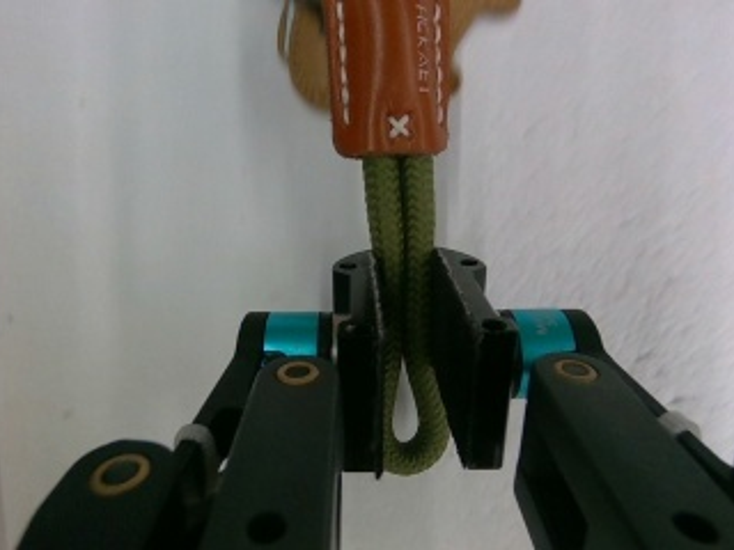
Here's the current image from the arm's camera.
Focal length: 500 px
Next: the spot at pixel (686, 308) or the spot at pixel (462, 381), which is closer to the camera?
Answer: The spot at pixel (462, 381).
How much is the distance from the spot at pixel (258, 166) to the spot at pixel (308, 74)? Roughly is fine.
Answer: They're about 1 inch apart.
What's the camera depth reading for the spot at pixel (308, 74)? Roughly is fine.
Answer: The spot at pixel (308, 74) sits about 5 inches away.
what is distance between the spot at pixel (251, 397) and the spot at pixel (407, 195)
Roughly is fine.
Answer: About 2 inches, straight-line.
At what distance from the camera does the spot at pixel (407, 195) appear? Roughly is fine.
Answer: It's about 4 inches away.
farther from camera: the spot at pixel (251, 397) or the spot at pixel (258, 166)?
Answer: The spot at pixel (258, 166) lies farther out.
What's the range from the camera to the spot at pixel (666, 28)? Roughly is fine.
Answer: The spot at pixel (666, 28) sits about 5 inches away.
